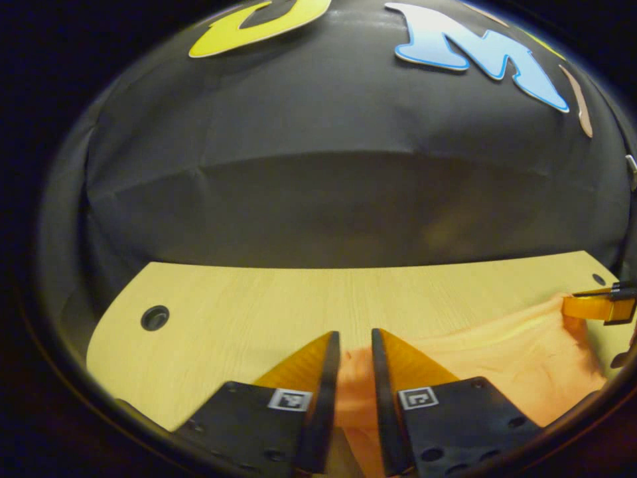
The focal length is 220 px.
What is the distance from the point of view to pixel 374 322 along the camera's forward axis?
8.56 inches

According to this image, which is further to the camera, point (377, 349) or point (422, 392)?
point (377, 349)

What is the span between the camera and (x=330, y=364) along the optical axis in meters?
0.090

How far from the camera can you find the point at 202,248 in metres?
0.332

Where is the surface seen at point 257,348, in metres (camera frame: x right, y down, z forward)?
(-0.072, 0.135, 0.199)

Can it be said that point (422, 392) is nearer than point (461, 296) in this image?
Yes

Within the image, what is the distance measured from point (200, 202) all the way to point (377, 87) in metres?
0.316

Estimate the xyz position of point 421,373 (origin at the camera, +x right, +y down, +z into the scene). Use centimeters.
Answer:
(4.4, 7.1, 7.0)

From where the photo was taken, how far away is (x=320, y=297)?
0.884ft

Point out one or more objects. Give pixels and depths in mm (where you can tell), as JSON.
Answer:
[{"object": "wooden table", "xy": [248, 299], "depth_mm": 275}, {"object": "orange shirt", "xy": [507, 358]}]

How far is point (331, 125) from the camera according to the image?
0.233 m

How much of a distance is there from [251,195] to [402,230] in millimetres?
221

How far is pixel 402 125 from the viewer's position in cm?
22.1

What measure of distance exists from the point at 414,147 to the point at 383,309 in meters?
0.239

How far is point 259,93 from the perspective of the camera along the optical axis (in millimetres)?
218

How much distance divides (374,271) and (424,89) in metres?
0.314

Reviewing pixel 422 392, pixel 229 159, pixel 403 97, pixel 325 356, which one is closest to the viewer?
pixel 422 392

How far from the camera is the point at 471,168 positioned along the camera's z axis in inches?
9.02
